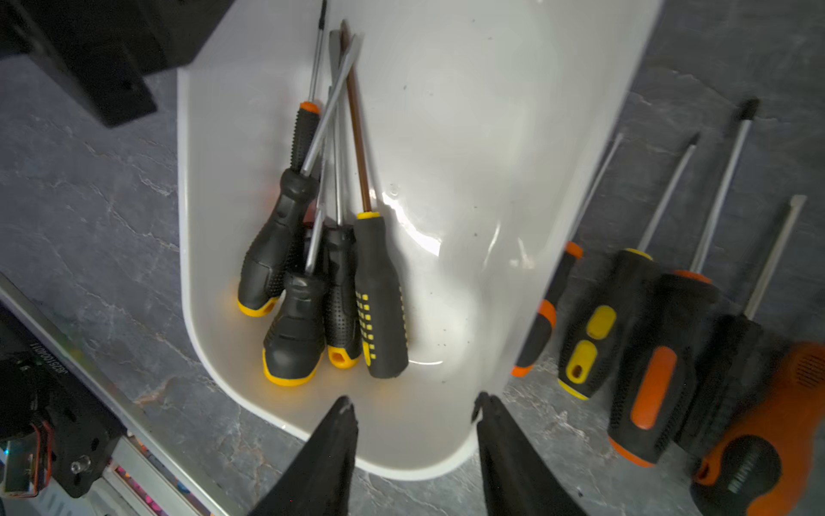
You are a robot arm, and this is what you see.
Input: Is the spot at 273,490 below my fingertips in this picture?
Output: Yes.
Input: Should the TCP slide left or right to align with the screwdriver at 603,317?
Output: To grasp the screwdriver at 603,317, the jaws have to slide right.
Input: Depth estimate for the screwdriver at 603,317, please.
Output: The distance from the camera to the screwdriver at 603,317 is 15.9 centimetres.
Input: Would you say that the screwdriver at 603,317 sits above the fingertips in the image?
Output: Yes.
